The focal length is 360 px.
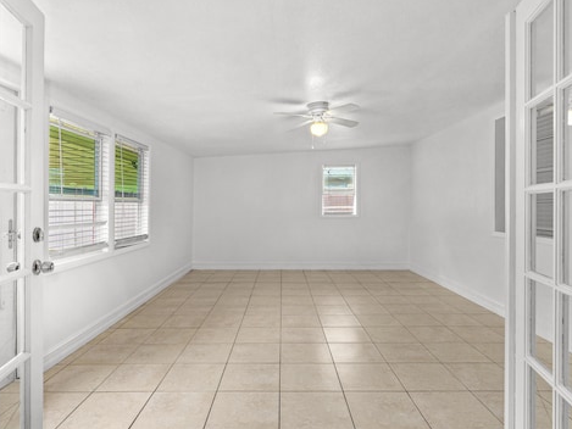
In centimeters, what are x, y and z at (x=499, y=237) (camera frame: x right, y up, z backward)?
(232, -24, -404)

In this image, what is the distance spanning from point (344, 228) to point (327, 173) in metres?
1.09

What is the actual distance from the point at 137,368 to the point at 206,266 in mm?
4164

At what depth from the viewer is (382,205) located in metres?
6.80

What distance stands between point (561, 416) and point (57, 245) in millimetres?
3204

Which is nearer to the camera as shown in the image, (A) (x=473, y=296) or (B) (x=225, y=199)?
(A) (x=473, y=296)

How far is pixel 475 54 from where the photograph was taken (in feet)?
8.21

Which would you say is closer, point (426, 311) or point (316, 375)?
point (316, 375)

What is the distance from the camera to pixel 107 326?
3.57m

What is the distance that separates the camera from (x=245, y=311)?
4263 millimetres

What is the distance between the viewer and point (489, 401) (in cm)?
233

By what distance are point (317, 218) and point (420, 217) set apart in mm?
1797

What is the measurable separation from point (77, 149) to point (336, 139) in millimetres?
3681

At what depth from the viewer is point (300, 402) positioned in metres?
2.27

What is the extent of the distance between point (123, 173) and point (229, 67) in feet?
6.84

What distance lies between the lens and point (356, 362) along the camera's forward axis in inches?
114

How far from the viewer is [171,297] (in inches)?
190

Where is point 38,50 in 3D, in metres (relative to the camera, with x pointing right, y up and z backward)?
(-1.06, 0.70, -1.48)

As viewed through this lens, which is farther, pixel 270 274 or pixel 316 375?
pixel 270 274

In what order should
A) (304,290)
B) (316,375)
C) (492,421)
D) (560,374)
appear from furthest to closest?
(304,290)
(316,375)
(492,421)
(560,374)

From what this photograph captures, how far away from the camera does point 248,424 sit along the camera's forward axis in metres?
2.05

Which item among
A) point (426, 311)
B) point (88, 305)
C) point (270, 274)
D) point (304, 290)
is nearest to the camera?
point (88, 305)

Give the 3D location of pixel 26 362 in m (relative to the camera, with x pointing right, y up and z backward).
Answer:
(-1.04, -0.59, -1.43)
